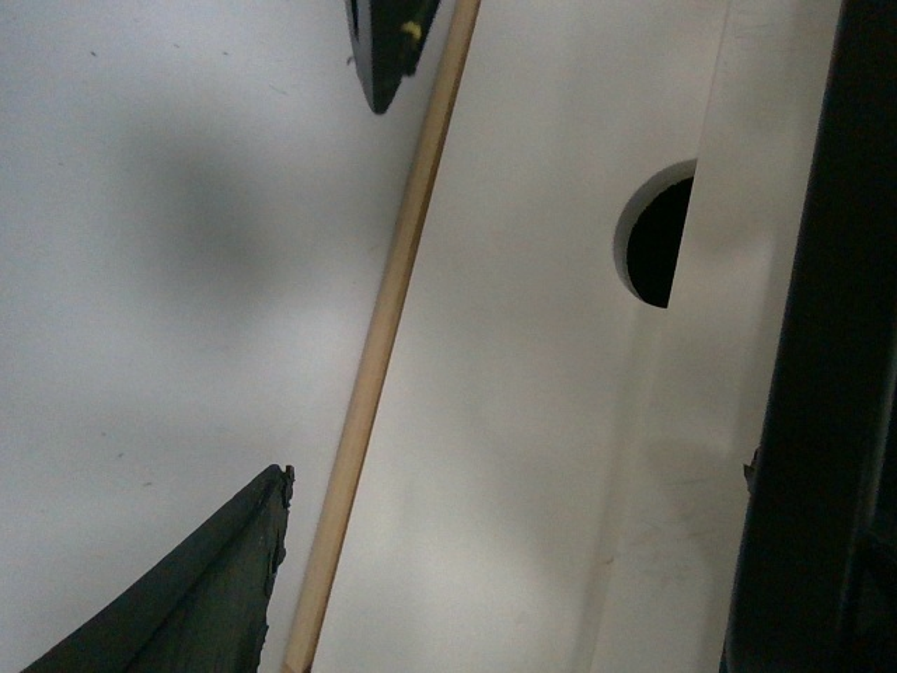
**In the image, to point at the notch at <658, 241>, up or down for the end effector?**
Up

**Tell me whether the jaws would still fall short of the notch at <658, 241> once pushed 2.8 cm along their axis.**
Yes

**How far do the fingertips need to slide left or right to match up with the notch at <658, 241>? A rough figure will do.**
Right by 5 cm

